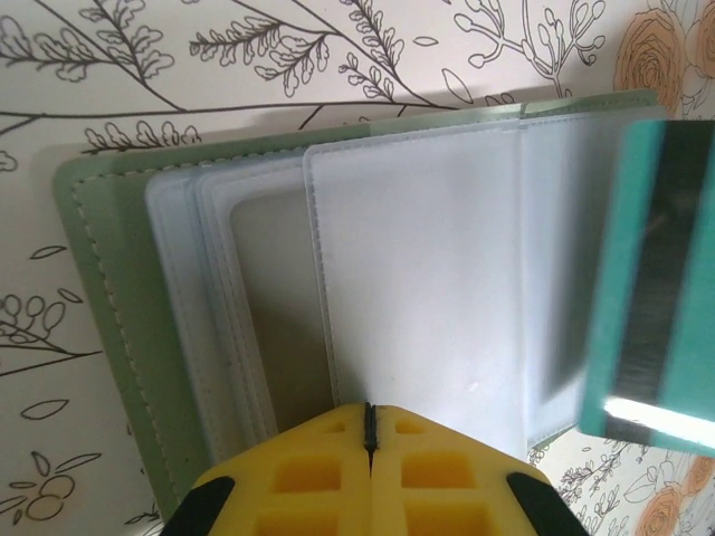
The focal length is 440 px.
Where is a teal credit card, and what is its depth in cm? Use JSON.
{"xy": [649, 395], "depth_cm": 11.0}
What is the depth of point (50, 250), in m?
0.070
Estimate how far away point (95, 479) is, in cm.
8.0
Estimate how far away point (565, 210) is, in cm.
12.2
